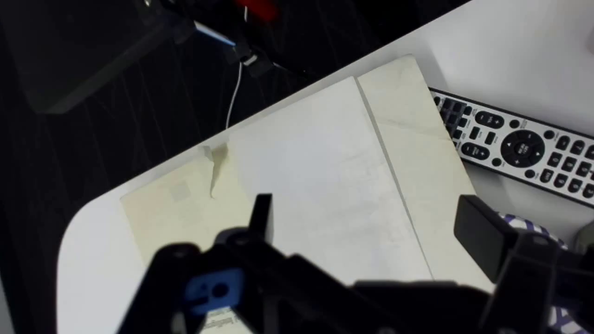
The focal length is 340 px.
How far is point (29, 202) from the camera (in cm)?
166.7
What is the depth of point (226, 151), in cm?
34.3
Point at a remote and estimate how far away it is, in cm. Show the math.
Position in the image: (532, 151)
Edges: (502, 174), (523, 116)
Size in pixels = sqrt((523 - 502)^2 + (174 - 116)^2) = 62 px
Actual size ≈ 5.0 cm
Depth = focal length * actual size / size in pixels = 340 * 5.0 / 62 = 27.4 cm
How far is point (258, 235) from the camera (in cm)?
12.0
